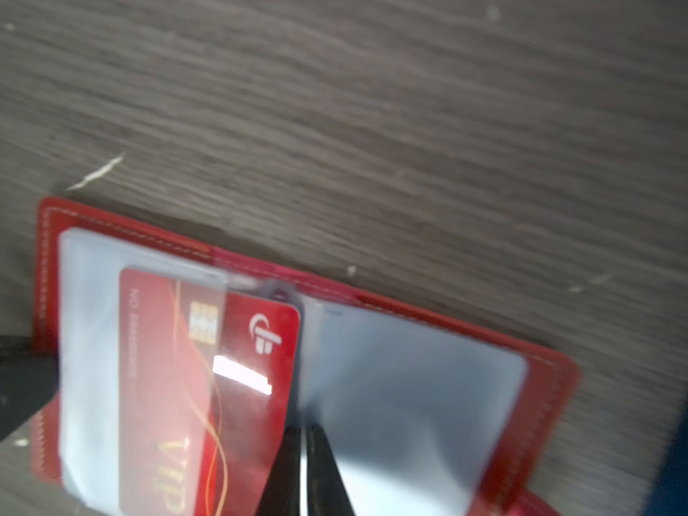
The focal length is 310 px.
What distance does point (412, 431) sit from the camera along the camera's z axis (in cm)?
9.0

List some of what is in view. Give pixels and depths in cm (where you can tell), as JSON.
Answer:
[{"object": "red card", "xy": [190, 391], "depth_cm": 8.8}, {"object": "clear pocket", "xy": [90, 320]}]

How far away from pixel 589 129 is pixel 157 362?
0.414 ft

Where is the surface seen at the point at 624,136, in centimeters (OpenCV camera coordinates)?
(6.1, -2.5, 7.6)

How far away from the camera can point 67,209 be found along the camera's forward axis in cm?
8.5

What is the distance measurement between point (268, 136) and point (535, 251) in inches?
2.90

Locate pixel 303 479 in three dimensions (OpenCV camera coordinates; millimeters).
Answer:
(-11, 55, 79)

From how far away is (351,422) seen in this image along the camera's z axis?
89 mm

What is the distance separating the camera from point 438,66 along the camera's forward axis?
0.075 meters

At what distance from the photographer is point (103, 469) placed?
0.319ft

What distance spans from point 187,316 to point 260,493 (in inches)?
2.27

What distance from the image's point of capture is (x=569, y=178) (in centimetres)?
7.8

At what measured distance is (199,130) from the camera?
0.267 ft

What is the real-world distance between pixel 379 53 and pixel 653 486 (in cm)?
13.0

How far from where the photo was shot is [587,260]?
8.2cm
